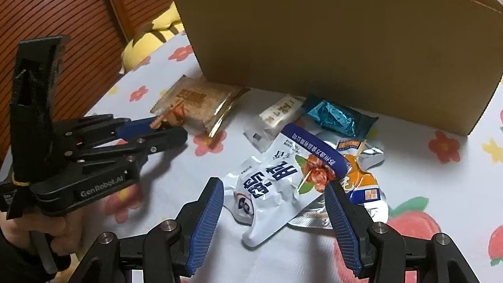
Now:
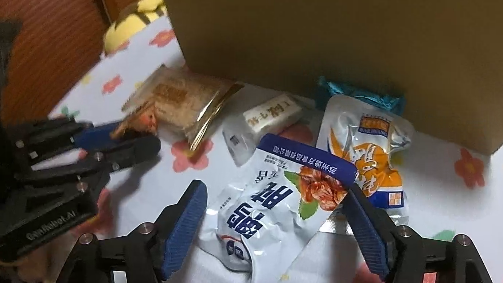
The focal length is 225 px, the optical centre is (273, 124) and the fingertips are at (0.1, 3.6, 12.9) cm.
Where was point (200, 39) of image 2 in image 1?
[215, 53]
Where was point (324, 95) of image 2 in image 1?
[314, 99]
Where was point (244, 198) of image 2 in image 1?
[260, 169]
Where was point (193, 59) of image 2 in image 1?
[209, 70]
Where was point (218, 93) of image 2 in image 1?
[230, 95]
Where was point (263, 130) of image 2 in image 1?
[279, 124]
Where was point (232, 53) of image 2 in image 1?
[241, 64]
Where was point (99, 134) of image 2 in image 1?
[138, 126]
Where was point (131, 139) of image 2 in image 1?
[166, 129]
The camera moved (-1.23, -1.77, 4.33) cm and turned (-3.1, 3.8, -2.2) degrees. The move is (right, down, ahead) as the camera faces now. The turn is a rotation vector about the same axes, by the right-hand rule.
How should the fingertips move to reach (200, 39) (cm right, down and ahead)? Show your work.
Match in image 1: (215, 53)
Lens distortion: too large to triangulate
Depth ~ 17.5 cm
Right of the camera ~ -6.2 cm
Down from the camera ~ -7.3 cm
Offset = (right, down, depth) - fingertips = (-6.2, -7.3, 17.5) - (0.1, 3.6, 12.9) = (-6.3, -10.9, 4.6) cm
Would the fingertips close on that exact spot? no
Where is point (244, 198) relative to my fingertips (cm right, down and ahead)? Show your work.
Match in image 1: (260, 169)
Lens distortion: too large to triangulate
Depth ~ 11.4 cm
Right of the camera ~ -1.6 cm
Down from the camera ~ 4.0 cm
Offset = (right, down, depth) - fingertips = (-1.6, 4.0, 11.4) - (0.1, 3.6, 12.9) = (-1.7, 0.4, -1.5) cm
Would the fingertips close on that exact spot? yes
